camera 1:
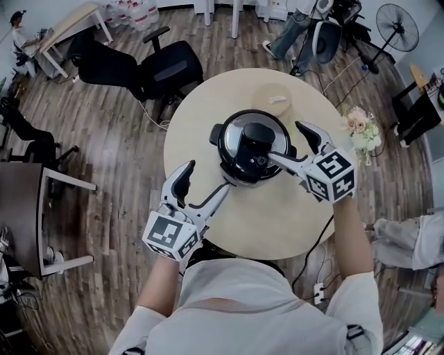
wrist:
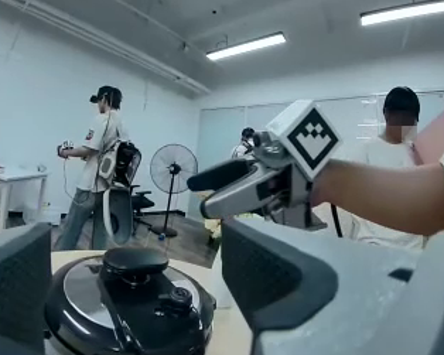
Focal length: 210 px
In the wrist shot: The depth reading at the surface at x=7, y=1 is 1029 mm.
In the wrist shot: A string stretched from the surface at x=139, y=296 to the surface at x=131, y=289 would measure 18 mm.
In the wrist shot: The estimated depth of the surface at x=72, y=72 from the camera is 2349 mm.
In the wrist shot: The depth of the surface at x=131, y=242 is 2751 mm.
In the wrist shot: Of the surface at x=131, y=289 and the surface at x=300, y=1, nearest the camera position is the surface at x=131, y=289.
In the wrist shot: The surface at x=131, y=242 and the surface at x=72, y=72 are 2666 mm apart.
